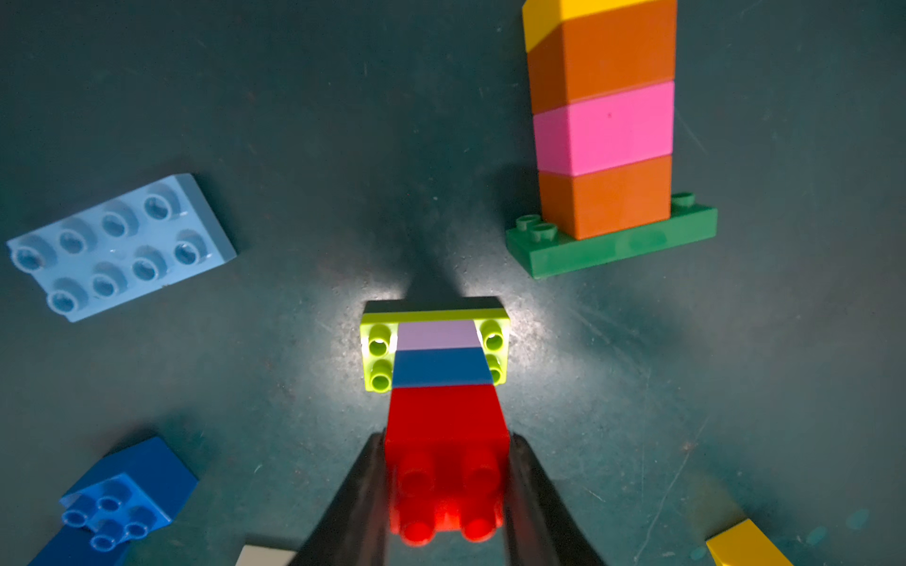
<question>How far away from the fingertips is the lego tower at (441, 365) in cm?</question>
<answer>2.6 centimetres.</answer>
<question>How far away from the fingertips is the lime base plate at (378, 343)?
(A) 9.6 centimetres
(B) 4.4 centimetres
(C) 2.0 centimetres</question>
<answer>B</answer>
<question>How far away from the fingertips is the red brick at (445, 431)?
(A) 5.5 centimetres
(B) 2.9 centimetres
(C) 20.3 centimetres
(D) 10.6 centimetres</question>
<answer>B</answer>
<question>How far away from the fingertips is the light-blue plate at (117, 245)?
(A) 25.1 centimetres
(B) 11.8 centimetres
(C) 17.2 centimetres
(D) 36.5 centimetres</question>
<answer>B</answer>
